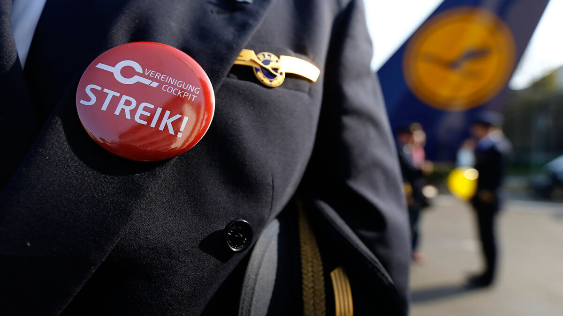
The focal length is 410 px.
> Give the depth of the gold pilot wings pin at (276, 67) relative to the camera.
25.3 centimeters
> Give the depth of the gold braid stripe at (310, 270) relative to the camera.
25.9 centimeters
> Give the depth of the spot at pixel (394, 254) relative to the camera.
27.2 centimeters
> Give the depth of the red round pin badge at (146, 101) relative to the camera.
20.2 centimeters
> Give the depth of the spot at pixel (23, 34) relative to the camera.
23.1 centimeters
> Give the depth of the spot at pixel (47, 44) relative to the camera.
23.2 centimeters
